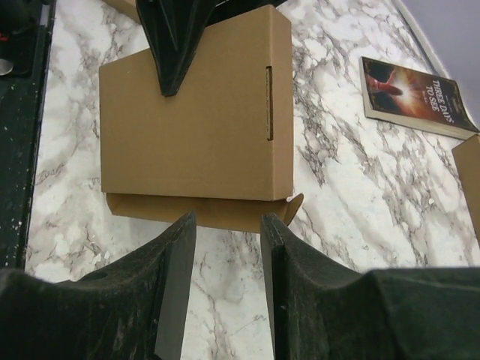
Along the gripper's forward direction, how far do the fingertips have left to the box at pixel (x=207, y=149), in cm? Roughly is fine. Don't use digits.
eight centimetres
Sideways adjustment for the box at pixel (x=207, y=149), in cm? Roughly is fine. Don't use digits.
two centimetres left
